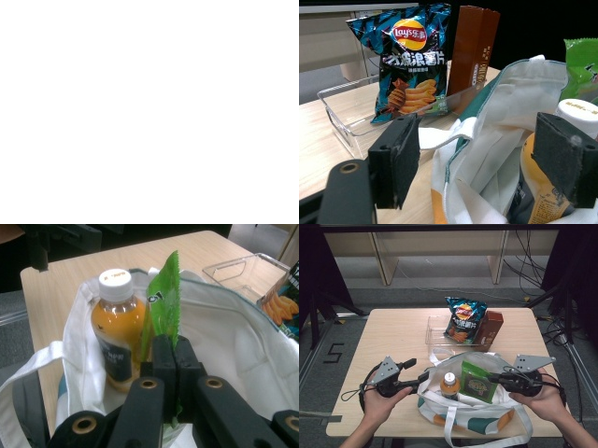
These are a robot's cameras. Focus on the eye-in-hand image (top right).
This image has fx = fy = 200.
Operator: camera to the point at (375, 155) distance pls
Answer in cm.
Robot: 6.9 centimeters.
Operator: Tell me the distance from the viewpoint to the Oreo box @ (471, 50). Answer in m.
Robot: 0.339 meters.
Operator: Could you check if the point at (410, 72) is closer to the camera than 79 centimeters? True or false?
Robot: True.
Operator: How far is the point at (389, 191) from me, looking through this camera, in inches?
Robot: 2.8 inches.
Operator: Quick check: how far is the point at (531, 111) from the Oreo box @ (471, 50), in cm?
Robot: 14.1 centimeters.
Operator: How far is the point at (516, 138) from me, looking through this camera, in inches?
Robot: 13.2 inches.
